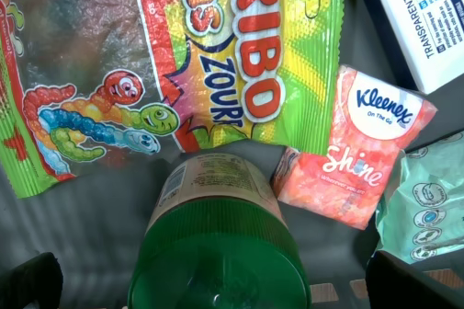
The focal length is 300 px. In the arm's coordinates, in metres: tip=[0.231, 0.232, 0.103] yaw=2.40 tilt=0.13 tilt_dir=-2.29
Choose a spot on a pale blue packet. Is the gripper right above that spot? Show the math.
Pale blue packet: pixel (442, 211)
Where the gripper would land: (212, 265)
Error right in the picture ≈ 0.114 m
Error up in the picture ≈ -0.006 m (as if seen from straight overhead; perspective puts the point's pixel above the landing spot)
Picture right, in the arm's axes = (cos(yaw), sin(yaw)) = (cos(2.40), sin(2.40)) = (-0.737, 0.675)
Picture up, in the arm's axes = (-sin(yaw), cos(yaw)) = (-0.675, -0.737)
Move = error right × picture right + error up × picture up = 0.114 × (-0.737, 0.675) + (-0.006) × (-0.675, -0.737) = (-0.080, 0.081) m
Goal = tip + move = (0.231, 0.232) + (-0.080, 0.081) = (0.151, 0.313) m
Distance to move = √((-0.080)² + 0.081²) = 0.114 m
Lined up (within 0.02 m)? 0.114 ≥ 0.02, so no
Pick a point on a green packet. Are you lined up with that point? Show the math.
Green packet: pixel (119, 81)
Where the gripper would land: (212, 265)
Error right in the picture ≈ -0.042 m
Error up in the picture ≈ 0.054 m
Picture right, in the arm's axes = (cos(yaw), sin(yaw)) = (cos(2.40), sin(2.40)) = (-0.737, 0.675)
Picture up, in the arm's axes = (-sin(yaw), cos(yaw)) = (-0.675, -0.737)
Move = error right × picture right + error up × picture up = -0.042 × (-0.737, 0.675) + 0.054 × (-0.675, -0.737) = (-0.005, -0.068) m
Goal = tip + move = (0.231, 0.232) + (-0.005, -0.068) = (0.226, 0.164) m
Distance to move = √((-0.005)² + (-0.068)²) = 0.068 m
Lined up (within 0.02 m)? 0.068 ≥ 0.02, so no
